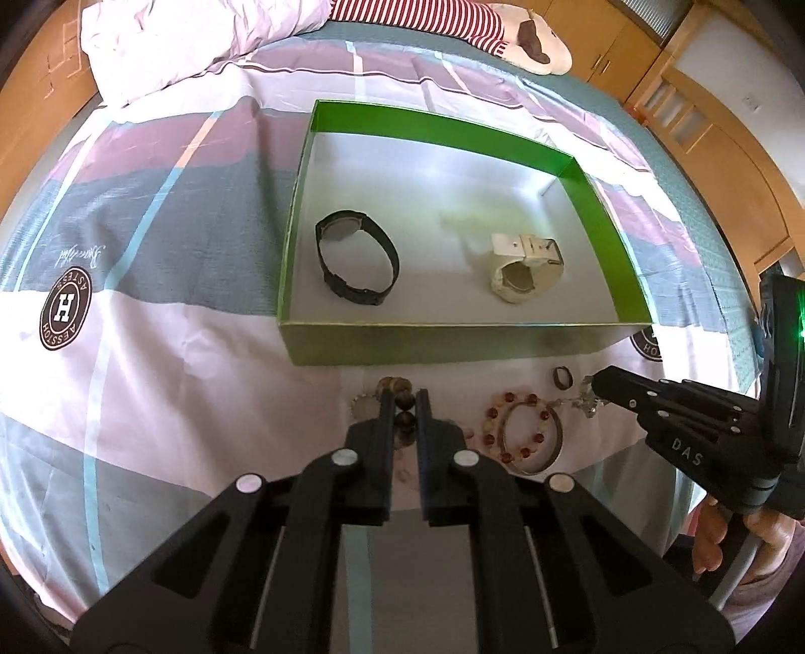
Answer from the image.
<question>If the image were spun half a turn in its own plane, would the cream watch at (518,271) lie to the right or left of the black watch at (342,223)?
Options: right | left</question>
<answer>left</answer>
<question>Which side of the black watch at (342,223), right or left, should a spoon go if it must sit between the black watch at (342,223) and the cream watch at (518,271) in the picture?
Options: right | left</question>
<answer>right</answer>
